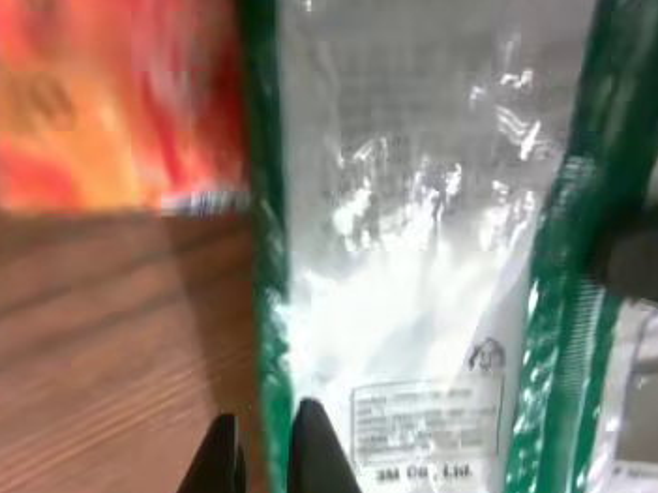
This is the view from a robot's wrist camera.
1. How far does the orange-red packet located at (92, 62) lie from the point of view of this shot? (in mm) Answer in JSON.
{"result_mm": 79}
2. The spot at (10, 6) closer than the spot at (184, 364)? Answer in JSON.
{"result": true}
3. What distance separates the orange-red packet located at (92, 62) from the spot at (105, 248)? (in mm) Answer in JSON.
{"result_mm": 46}
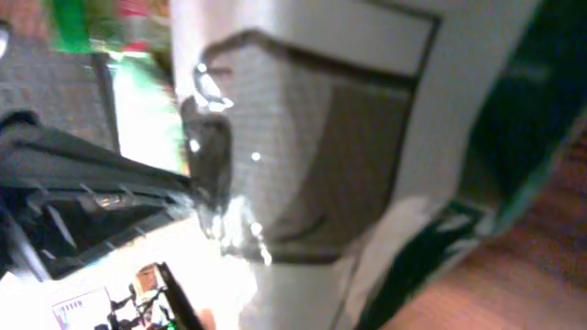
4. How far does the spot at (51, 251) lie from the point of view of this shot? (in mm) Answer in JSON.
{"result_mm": 140}
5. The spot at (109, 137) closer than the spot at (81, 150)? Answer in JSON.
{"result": false}
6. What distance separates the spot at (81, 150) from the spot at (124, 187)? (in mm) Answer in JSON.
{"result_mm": 28}
